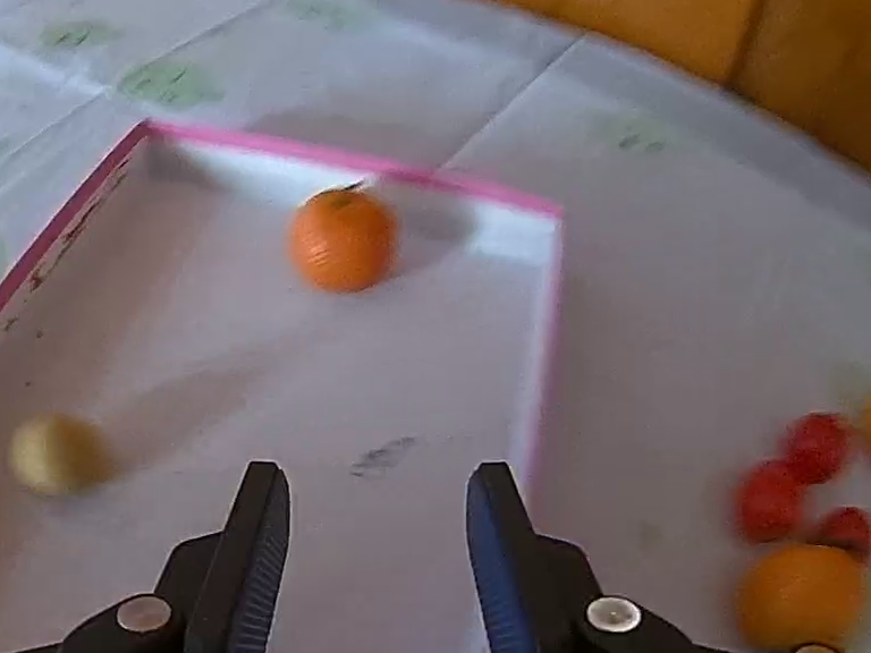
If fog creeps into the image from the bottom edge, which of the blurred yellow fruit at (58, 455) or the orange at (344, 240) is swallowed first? The blurred yellow fruit
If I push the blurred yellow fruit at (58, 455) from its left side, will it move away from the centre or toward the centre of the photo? Toward the centre
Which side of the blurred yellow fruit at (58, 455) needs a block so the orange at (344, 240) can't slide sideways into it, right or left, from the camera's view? Right
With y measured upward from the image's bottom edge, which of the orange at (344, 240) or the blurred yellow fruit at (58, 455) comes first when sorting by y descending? The orange
